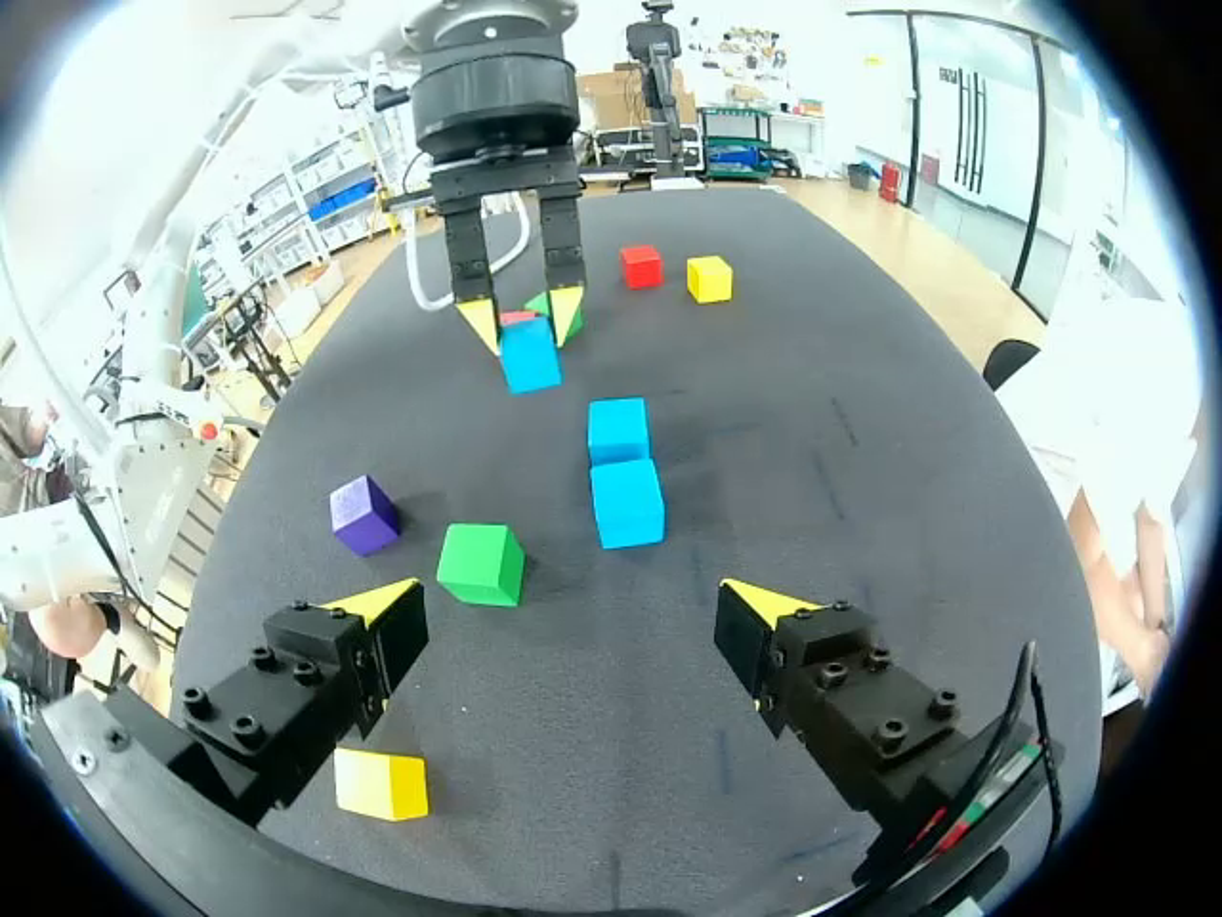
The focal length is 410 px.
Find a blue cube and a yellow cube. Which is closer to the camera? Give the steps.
Blue cube: pixel (631, 511), depth ≈ 17.2 cm
Yellow cube: pixel (711, 277), depth ≈ 30.2 cm
Depths: 17.2 < 30.2
Closer: blue cube
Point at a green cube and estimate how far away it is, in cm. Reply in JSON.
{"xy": [482, 564], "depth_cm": 16.4}
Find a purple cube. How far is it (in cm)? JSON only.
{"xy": [363, 511], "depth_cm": 19.1}
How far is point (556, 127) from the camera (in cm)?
12.9
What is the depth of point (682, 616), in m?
0.165
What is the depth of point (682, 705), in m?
0.138
